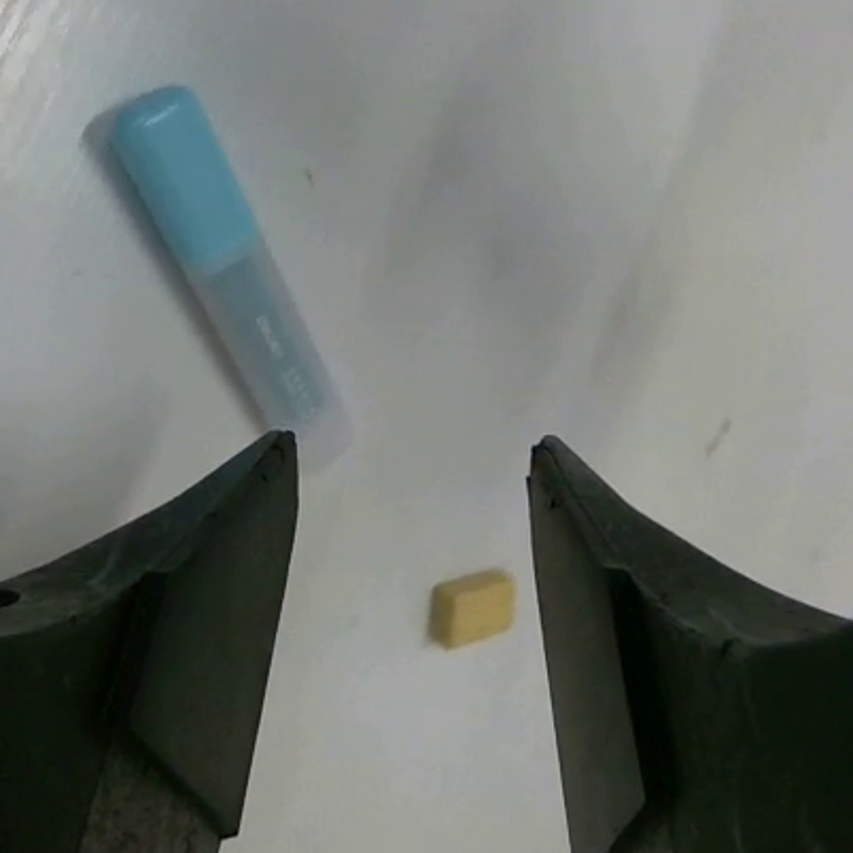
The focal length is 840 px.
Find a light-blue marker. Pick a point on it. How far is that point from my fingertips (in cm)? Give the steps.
Where the fingertips would meet: pixel (410, 453), depth ≈ 14.9 cm
Light-blue marker: pixel (166, 145), depth ≈ 20.2 cm
Ahead = object depth − fingertip depth = 20.2 − 14.9 = 5.3 cm
Right of the fingertips ≈ -6.1 cm
Down from the fingertips ≈ -6.8 cm
Total distance = √(ahead² + right² + down²) = √(5.3² + (-6.1)² + (-6.8)²) = 10.6 cm
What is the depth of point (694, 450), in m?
0.414
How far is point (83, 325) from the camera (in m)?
0.212
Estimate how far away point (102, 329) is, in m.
0.215
